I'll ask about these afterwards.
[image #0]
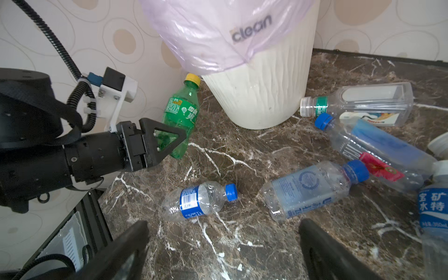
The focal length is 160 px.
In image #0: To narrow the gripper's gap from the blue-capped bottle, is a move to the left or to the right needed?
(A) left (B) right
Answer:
(B) right
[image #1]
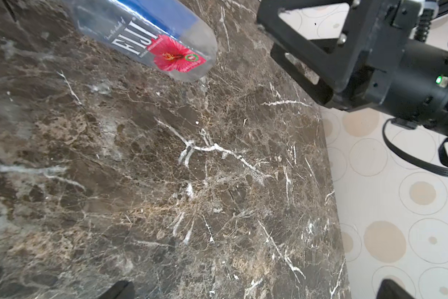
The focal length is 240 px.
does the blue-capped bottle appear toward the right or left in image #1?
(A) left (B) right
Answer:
(A) left
